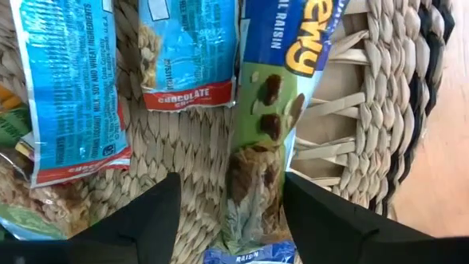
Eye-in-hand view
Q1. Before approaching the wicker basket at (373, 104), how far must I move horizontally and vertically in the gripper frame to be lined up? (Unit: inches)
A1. Go 2.1 inches to the right and 1.3 inches up.

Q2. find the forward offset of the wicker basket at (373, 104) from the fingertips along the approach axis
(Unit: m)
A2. Looks like 0.005 metres.

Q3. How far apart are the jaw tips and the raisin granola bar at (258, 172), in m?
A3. I'd put it at 0.023 metres.

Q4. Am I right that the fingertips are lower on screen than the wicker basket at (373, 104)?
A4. Yes.

